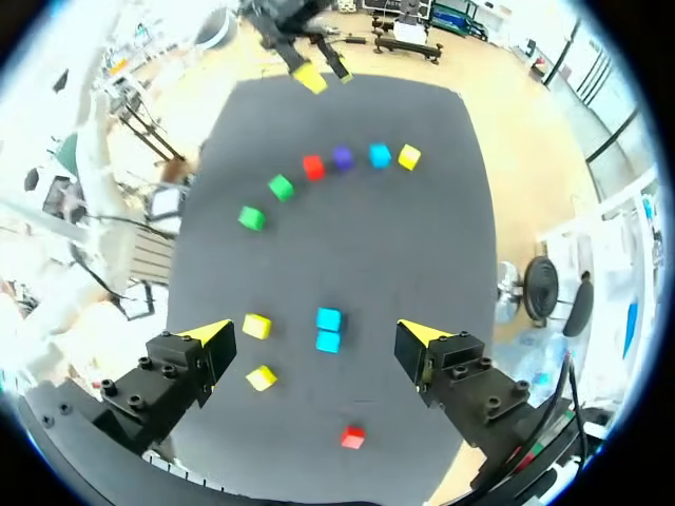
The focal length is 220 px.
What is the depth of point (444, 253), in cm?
36.1
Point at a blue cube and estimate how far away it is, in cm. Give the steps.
Location: (329, 318)
Opposite edges: (316, 317), (341, 321)
Span in pixels = sqrt((341 - 316)**2 + (321 - 317)**2) = 25 px
Actual span ~ 3.9 cm
Depth = focal length * actual span / span in pixels = 220 * 3.9 / 25 = 34.3 cm
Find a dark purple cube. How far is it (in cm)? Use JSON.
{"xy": [343, 158], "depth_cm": 38.7}
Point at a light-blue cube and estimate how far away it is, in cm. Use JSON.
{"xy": [381, 157], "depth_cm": 38.6}
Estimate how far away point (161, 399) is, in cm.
3.8
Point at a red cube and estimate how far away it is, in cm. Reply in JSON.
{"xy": [357, 434], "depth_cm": 28.3}
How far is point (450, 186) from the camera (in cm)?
38.7
